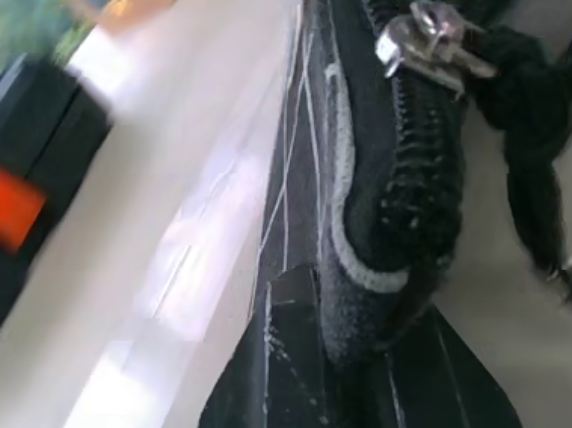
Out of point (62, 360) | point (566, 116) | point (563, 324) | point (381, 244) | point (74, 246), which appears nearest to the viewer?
point (381, 244)

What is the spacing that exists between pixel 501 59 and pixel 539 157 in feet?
0.060

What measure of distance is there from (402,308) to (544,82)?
0.035 metres

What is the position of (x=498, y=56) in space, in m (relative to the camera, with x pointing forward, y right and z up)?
(0.070, 0.024, 0.018)

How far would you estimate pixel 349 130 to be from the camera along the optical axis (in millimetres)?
64

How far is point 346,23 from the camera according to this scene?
0.073m

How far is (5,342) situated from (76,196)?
0.090 metres

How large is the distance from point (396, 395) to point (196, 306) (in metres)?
0.128

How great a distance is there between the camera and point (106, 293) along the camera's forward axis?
234 mm

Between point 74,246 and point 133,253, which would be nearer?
point 133,253

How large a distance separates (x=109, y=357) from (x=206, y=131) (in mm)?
110

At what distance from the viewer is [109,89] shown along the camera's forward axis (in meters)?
0.410

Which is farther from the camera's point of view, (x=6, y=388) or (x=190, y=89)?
(x=190, y=89)

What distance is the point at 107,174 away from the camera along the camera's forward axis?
31.8 cm

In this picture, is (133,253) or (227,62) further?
(227,62)

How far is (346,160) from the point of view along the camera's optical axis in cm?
6.2

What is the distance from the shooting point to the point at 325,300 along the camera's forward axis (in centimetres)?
6.5

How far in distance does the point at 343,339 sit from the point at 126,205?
22.7 cm

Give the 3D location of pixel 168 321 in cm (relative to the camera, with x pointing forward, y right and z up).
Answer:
(19.0, -3.8, -3.5)

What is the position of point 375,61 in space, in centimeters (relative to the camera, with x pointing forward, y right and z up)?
(6.8, 1.0, 1.7)

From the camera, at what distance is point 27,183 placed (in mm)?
301

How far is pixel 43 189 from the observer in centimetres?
30.7

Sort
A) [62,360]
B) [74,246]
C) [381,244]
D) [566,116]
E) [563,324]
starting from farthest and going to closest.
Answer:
[74,246] > [62,360] > [563,324] > [566,116] > [381,244]
